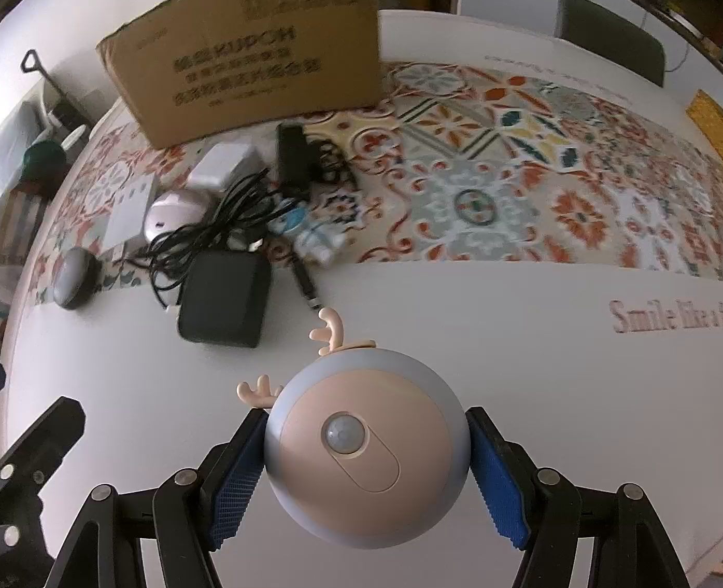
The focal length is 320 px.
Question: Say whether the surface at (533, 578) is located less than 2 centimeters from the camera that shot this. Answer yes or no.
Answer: No.

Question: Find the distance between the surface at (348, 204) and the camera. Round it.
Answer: 21 centimeters.

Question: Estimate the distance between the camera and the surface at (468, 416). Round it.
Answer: 10 centimeters.

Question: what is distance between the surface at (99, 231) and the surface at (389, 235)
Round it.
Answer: 27 centimeters.

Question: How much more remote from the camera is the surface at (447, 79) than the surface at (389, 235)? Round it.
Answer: 9 centimeters.

